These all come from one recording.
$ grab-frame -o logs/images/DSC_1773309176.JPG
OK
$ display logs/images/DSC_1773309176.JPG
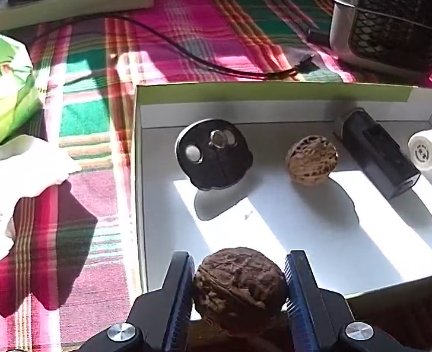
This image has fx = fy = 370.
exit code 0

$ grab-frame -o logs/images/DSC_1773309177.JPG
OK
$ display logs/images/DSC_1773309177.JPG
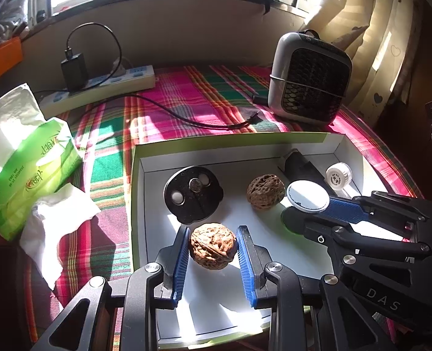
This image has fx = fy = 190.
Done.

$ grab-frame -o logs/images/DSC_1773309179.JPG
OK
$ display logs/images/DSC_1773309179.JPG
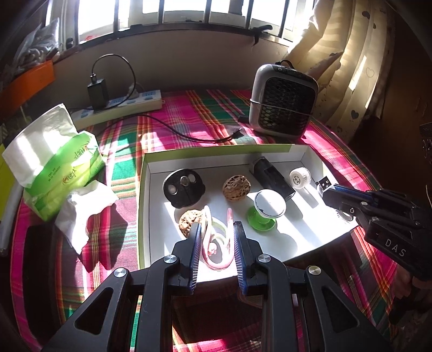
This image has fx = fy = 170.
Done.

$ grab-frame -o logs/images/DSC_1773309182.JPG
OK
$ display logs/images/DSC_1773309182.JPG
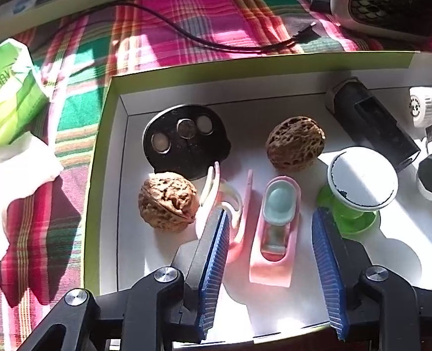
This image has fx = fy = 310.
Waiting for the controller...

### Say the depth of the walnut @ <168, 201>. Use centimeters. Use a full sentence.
From where the picture was taken, the walnut @ <168, 201> is about 13.7cm away.

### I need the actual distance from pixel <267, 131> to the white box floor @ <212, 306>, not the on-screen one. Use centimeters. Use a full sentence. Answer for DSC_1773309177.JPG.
The distance separating pixel <267, 131> and the white box floor @ <212, 306> is roughly 20.0cm.

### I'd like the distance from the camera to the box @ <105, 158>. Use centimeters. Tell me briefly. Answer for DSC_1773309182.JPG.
The distance from the camera to the box @ <105, 158> is 15.4cm.

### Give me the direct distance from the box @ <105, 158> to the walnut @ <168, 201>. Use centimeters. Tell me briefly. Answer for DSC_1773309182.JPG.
From the box @ <105, 158> to the walnut @ <168, 201> it is 4.5cm.

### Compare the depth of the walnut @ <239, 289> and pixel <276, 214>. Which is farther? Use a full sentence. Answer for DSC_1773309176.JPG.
Of the walnut @ <239, 289> and pixel <276, 214>, the one sitting further away is pixel <276, 214>.

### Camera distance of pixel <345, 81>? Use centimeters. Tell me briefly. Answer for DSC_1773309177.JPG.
Looking through the camera, pixel <345, 81> is about 19.4cm away.

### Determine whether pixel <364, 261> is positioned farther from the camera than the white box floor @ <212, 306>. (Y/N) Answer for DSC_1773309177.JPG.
N.

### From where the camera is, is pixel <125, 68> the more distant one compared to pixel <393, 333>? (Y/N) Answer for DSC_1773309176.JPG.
Y.

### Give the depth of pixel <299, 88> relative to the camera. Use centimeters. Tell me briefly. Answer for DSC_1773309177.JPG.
The scene depth at pixel <299, 88> is 21.3cm.

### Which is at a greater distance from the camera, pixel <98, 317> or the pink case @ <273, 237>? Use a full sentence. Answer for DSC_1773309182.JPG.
Comparing how far pixel <98, 317> and the pink case @ <273, 237> are from the camera, the farther is the pink case @ <273, 237>.

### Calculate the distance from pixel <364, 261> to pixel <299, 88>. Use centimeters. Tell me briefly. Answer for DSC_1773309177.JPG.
Going straight from pixel <364, 261> to pixel <299, 88> covers 22.1cm.

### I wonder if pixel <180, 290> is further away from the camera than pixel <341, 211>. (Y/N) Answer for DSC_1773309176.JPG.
N.

